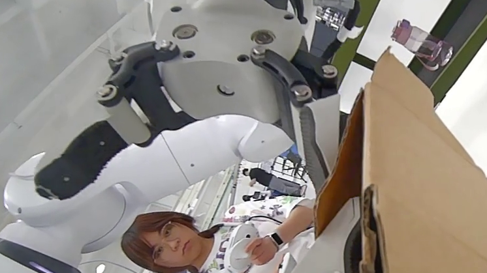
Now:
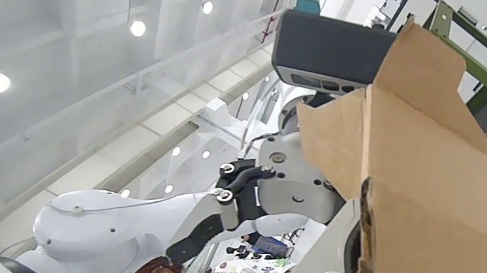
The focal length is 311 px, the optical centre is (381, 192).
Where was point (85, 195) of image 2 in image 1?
[44, 156]
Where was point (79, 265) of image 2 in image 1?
[59, 228]
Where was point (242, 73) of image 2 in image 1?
hidden
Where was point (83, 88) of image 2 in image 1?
[57, 62]
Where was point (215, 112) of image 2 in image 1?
hidden
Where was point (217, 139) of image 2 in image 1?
hidden
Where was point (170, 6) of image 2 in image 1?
out of view
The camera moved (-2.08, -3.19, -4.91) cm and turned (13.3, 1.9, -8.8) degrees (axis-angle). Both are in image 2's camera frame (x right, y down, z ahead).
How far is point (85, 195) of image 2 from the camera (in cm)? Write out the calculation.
Match in image 1: (44, 156)
Lens distortion: too large to triangulate
Estimated depth ≈ 40.5 cm
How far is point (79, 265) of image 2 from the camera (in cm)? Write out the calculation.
Match in image 1: (59, 228)
Lens distortion: too large to triangulate
Estimated depth ≈ 38.4 cm
